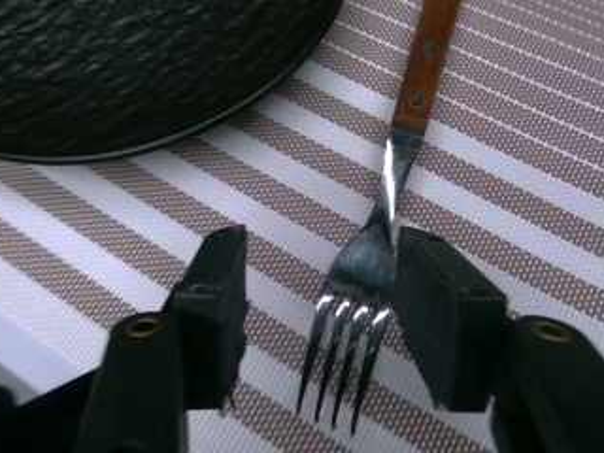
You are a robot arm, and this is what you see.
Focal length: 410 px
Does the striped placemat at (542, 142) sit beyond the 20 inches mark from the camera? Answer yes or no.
no
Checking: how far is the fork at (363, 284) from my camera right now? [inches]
5.7 inches
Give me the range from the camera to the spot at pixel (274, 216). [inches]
6.1 inches
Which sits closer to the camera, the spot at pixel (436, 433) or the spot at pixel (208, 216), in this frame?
the spot at pixel (436, 433)
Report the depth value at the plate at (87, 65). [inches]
6.4 inches
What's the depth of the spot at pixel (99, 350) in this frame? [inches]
5.4 inches
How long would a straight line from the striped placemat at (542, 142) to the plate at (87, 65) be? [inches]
7.3 inches
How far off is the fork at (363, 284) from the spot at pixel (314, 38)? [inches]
3.6 inches
